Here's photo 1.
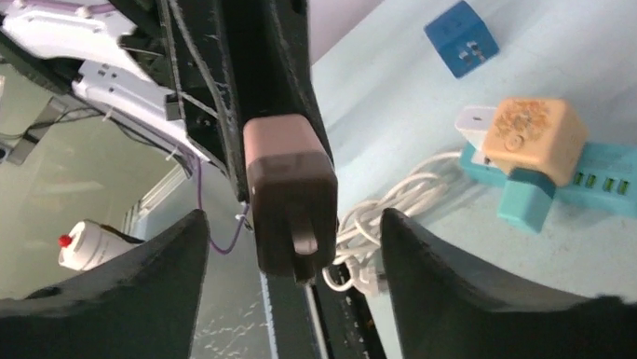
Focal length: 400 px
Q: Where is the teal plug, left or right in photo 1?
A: right
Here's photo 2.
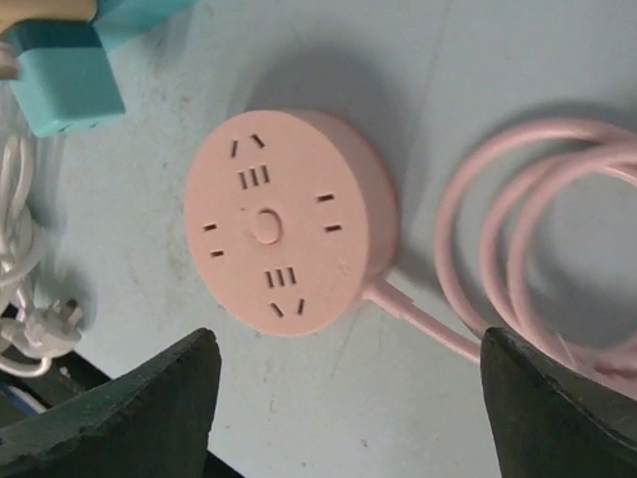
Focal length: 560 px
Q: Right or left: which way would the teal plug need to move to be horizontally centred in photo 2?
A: right
